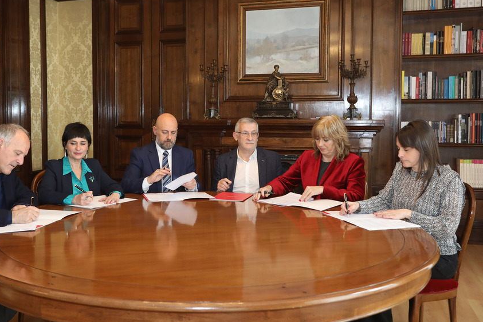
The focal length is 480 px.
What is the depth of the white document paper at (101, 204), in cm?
262.9
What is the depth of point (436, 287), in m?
2.213
